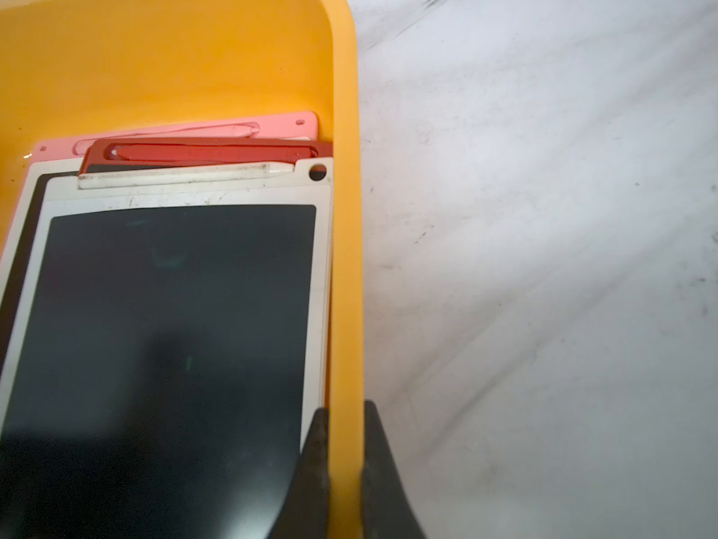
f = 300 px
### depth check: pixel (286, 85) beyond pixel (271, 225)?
Yes

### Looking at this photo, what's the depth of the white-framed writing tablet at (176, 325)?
Around 4.7 inches

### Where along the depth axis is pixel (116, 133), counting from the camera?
Around 6.3 inches

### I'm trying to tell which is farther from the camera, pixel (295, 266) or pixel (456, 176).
Pixel (456, 176)

